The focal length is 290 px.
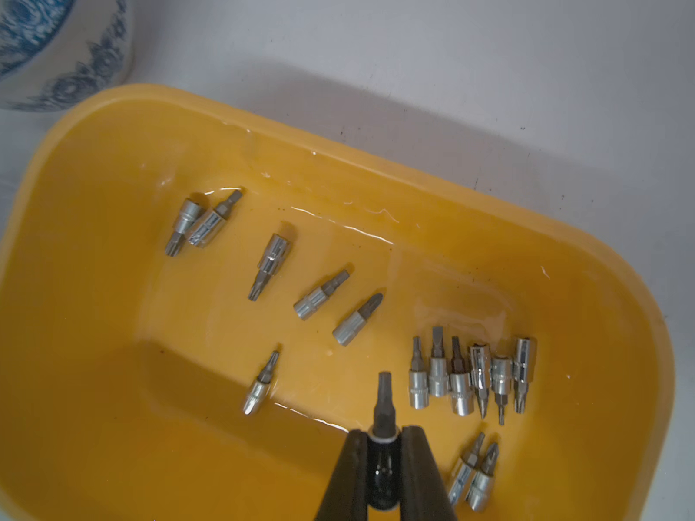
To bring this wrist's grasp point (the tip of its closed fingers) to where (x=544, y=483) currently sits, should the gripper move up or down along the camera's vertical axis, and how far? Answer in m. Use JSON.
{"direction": "down", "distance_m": 0.049}

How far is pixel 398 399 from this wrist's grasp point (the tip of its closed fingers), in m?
0.07

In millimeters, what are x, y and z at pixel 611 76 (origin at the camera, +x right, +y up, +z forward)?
(152, 99, 166)

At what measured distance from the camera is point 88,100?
0.12 meters

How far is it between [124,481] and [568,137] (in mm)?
286

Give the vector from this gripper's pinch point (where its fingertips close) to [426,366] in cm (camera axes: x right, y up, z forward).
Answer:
(3.7, -0.2, 6.8)

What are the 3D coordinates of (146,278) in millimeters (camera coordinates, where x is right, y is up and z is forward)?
(-116, -10, 172)

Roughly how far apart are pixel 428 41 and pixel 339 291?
14.8 cm

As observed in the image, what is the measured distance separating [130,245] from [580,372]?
240 mm

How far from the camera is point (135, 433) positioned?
16.1 centimetres

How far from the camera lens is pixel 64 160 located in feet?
0.41

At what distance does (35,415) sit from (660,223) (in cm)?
32.4

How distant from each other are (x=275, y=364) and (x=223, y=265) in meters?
0.06

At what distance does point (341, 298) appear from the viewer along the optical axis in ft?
0.55

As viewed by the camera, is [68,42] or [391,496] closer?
[391,496]

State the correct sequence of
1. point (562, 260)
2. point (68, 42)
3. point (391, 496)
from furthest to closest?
1. point (68, 42)
2. point (562, 260)
3. point (391, 496)

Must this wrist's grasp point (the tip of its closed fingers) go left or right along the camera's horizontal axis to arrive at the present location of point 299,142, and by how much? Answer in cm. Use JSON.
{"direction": "left", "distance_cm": 2.6}

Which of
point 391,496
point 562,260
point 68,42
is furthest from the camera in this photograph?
point 68,42

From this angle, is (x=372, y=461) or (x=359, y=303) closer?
(x=372, y=461)

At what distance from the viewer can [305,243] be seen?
0.562 ft

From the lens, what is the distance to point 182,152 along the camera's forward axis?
0.15 meters

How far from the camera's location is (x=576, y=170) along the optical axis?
16.4 centimetres

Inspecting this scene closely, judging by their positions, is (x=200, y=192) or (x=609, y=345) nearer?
(x=609, y=345)

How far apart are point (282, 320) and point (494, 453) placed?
13.5 cm

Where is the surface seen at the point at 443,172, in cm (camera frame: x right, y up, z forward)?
(5.6, 4.8, 16.9)

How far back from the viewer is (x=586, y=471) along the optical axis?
12.1cm

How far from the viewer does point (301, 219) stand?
0.17m
